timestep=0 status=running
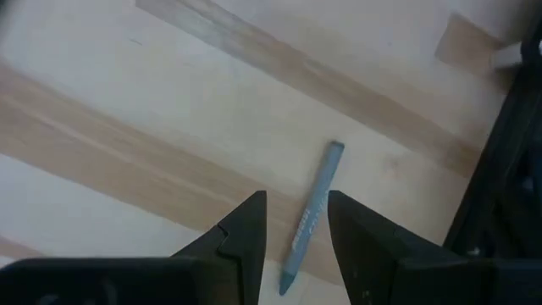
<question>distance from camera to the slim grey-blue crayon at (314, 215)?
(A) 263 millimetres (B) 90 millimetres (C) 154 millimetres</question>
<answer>C</answer>
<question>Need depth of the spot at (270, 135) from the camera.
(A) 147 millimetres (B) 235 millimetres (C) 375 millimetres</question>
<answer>A</answer>
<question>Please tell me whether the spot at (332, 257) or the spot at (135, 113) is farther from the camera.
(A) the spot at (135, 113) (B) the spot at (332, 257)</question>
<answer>B</answer>
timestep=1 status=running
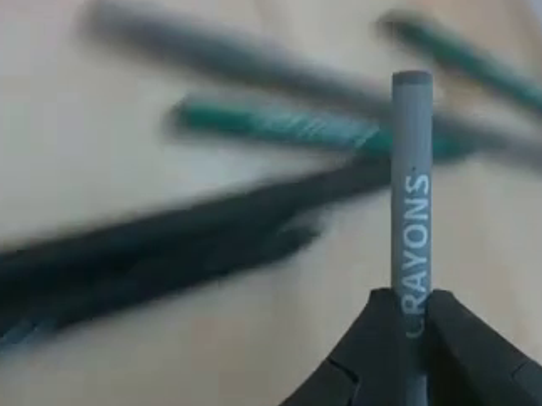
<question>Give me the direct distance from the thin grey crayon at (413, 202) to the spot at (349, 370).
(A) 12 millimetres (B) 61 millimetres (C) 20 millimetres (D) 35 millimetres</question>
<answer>D</answer>
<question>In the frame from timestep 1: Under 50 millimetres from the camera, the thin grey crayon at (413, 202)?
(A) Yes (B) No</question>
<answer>B</answer>
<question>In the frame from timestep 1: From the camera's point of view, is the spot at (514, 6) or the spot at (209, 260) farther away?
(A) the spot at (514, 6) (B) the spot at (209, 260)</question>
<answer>A</answer>
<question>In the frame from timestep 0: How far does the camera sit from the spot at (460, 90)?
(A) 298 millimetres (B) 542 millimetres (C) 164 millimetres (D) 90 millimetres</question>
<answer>C</answer>
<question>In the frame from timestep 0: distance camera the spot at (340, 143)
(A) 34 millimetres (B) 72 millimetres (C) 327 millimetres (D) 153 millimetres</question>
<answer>D</answer>
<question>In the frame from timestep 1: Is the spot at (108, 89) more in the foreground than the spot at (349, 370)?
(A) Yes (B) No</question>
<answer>B</answer>
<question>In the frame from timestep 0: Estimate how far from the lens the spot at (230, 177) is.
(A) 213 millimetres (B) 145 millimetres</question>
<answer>B</answer>
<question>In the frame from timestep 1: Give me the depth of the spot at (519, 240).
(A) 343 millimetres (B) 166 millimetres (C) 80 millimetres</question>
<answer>B</answer>
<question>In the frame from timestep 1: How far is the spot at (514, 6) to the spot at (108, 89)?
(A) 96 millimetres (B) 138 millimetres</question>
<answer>B</answer>
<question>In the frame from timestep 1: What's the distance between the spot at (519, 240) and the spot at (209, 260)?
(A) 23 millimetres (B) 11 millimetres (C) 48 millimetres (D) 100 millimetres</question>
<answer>D</answer>
